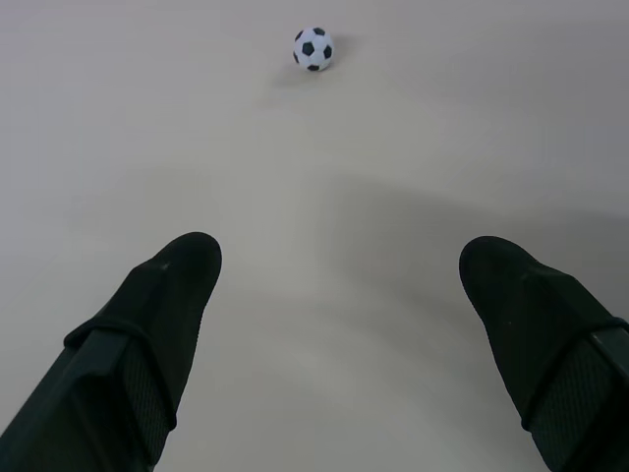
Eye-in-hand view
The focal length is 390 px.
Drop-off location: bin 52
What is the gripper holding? Nothing
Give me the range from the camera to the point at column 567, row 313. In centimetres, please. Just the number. 6.7
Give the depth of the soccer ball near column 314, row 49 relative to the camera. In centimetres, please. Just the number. 21.5
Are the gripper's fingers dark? Yes, the gripper's fingers are dark.
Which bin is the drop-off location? Bin 52
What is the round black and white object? It is a small soccer ball.
